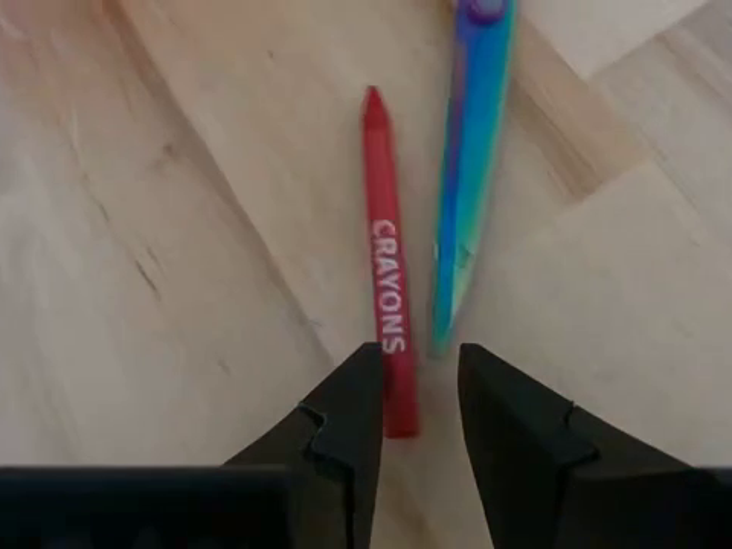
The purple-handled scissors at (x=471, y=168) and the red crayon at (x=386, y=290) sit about 36 mm from each other.
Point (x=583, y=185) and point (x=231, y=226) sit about 90 mm from each other.
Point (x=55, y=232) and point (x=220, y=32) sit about 74 mm from each other.
